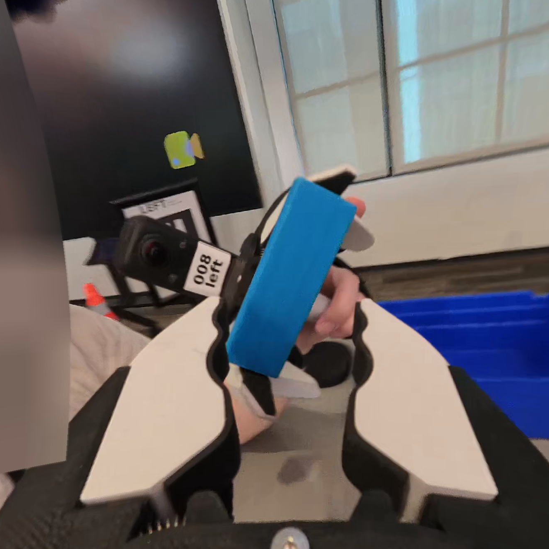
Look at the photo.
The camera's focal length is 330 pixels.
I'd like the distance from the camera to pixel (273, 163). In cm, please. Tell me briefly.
Pixel (273, 163) has a depth from the camera of 286.8 cm.
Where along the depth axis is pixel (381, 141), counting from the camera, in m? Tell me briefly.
The z-distance from the camera to pixel (381, 141) is 2.706 m.
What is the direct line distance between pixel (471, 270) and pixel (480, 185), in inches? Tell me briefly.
The segment joining pixel (471, 270) and pixel (480, 185) has a length of 25.0 in.
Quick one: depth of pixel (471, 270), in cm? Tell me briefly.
The range from the camera to pixel (471, 270) is 253.1 cm.
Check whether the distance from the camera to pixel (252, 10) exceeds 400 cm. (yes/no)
no
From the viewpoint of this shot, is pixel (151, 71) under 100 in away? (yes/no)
yes
